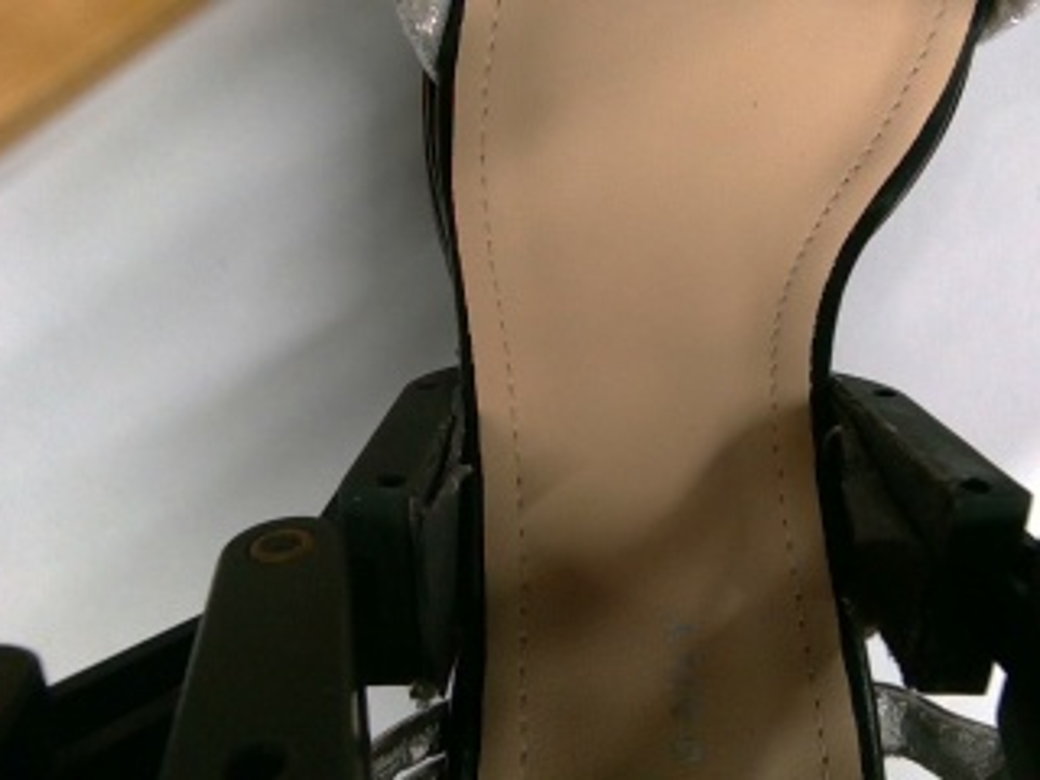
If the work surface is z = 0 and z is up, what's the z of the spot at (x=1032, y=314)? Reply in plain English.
It's 0.0 cm up.
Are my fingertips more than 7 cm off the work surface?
No.
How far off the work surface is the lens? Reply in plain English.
It's 15.0 cm up.
